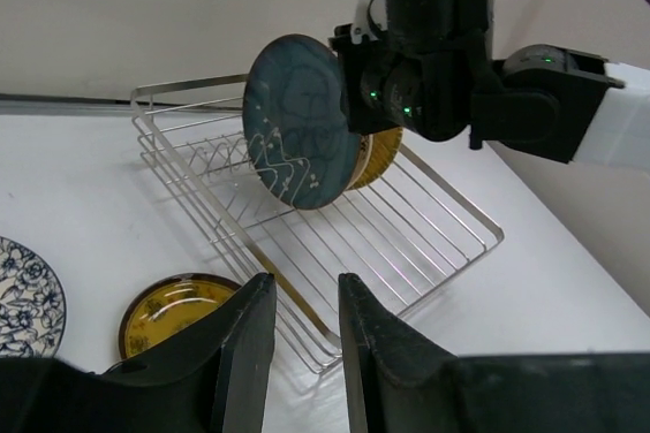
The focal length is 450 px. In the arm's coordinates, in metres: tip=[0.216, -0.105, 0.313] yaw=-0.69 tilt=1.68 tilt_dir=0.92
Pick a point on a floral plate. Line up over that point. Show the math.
Floral plate: pixel (8, 302)
Spot straight below the gripper: below the image
Error right in the image ≈ -0.205 m
Error up in the image ≈ 0.157 m
Image right, in the arm's axes = (cos(yaw), sin(yaw)) = (cos(-0.69), sin(-0.69)) = (0.771, -0.637)
Image up, in the arm's axes = (-sin(yaw), cos(yaw)) = (0.637, 0.771)
Move = error right × image right + error up × image up = -0.205 × (0.771, -0.637) + 0.157 × (0.637, 0.771) = (-0.058, 0.252) m
New position = tip + move = (0.216, -0.105) + (-0.058, 0.252) = (0.158, 0.147) m
Distance to move = √((-0.058)² + 0.252²) = 0.259 m
Lined up before the move (within 0.02 m)? 0.259 ≥ 0.02, so no
